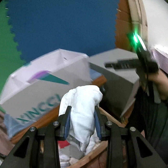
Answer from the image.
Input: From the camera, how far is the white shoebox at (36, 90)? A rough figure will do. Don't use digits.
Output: one hundred fifty-eight millimetres
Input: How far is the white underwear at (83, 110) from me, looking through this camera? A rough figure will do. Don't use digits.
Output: one hundred four millimetres
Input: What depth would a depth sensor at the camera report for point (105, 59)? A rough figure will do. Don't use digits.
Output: five hundred sixty-seven millimetres
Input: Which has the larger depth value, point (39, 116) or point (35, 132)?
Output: point (39, 116)
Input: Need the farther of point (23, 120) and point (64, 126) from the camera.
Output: point (23, 120)
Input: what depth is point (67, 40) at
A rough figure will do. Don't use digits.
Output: five hundred eight millimetres
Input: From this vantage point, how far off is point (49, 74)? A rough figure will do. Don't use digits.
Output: one hundred sixty-seven millimetres
